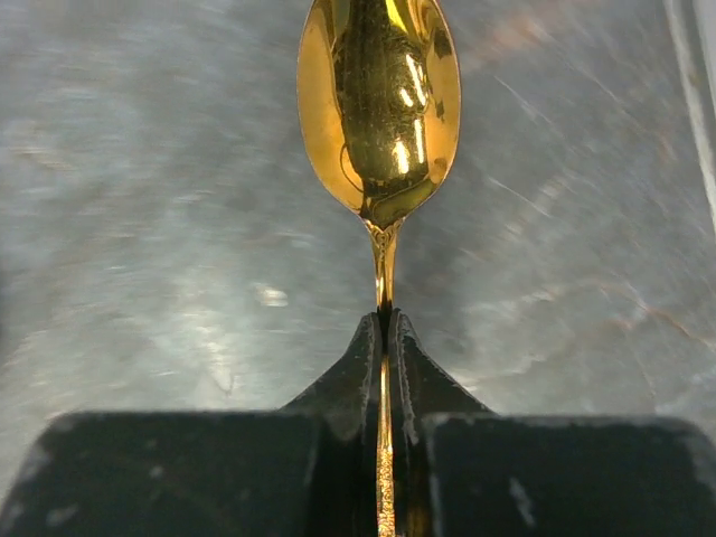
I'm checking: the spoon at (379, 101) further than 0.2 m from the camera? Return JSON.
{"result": false}
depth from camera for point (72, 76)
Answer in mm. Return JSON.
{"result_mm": 160}
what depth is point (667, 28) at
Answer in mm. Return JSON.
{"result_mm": 144}
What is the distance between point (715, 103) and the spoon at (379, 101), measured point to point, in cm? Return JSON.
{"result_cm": 11.1}
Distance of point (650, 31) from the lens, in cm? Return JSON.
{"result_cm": 14.4}
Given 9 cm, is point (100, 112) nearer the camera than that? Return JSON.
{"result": false}
